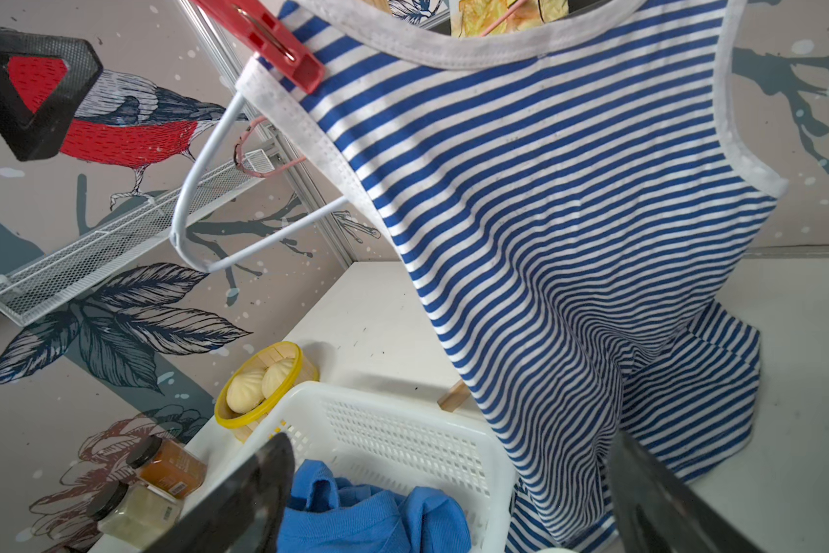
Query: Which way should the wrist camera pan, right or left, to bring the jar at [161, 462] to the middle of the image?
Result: left
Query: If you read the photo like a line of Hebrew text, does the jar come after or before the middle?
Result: after
